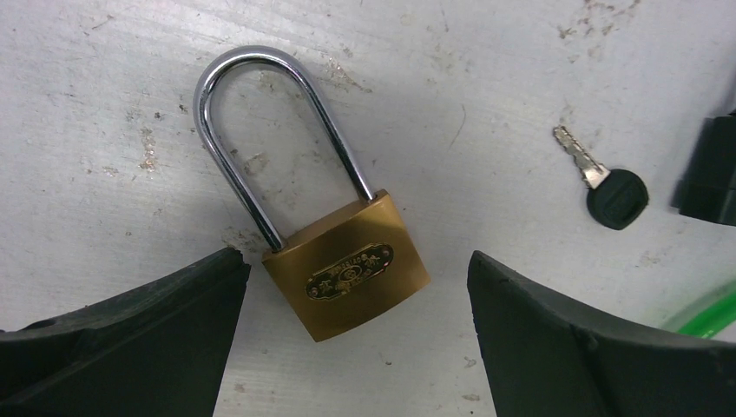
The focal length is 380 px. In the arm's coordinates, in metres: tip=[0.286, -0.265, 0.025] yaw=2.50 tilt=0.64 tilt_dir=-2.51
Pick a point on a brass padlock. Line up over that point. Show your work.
Brass padlock: pixel (345, 269)
Spot straight below the gripper: (353, 255)
Gap right in the picture ≈ -0.004 m
Gap up in the picture ≈ -0.005 m
Picture right, in the arm's axes = (cos(yaw), sin(yaw)) = (cos(2.50), sin(2.50)) = (-0.801, 0.598)
Picture up, in the arm's axes = (-sin(yaw), cos(yaw)) = (-0.598, -0.801)
Move = gap right × picture right + gap up × picture up = -0.004 × (-0.801, 0.598) + (-0.005) × (-0.598, -0.801) = (0.006, 0.002) m
Goal = tip + move = (0.286, -0.265) + (0.006, 0.002) = (0.292, -0.263) m
Length of the move = √(0.006² + 0.002²) = 0.006 m
Already lined up (within 0.02 m)? 0.006 < 0.02, so yes
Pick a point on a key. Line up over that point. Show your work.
Key: pixel (617, 193)
Spot straight below the gripper: (353, 255)
Gap right in the picture ≈ 0.126 m
Gap up in the picture ≈ 0.020 m
Picture right, in the arm's axes = (cos(yaw), sin(yaw)) = (cos(2.50), sin(2.50)) = (-0.801, 0.598)
Picture up, in the arm's axes = (-sin(yaw), cos(yaw)) = (-0.598, -0.801)
Move = gap right × picture right + gap up × picture up = 0.126 × (-0.801, 0.598) + 0.020 × (-0.598, -0.801) = (-0.113, 0.059) m
Goal = tip + move = (0.286, -0.265) + (-0.113, 0.059) = (0.173, -0.206) m
Length of the move = √((-0.113)² + 0.059²) = 0.127 m
Already lined up (within 0.02 m)? 0.127 ≥ 0.02, so no
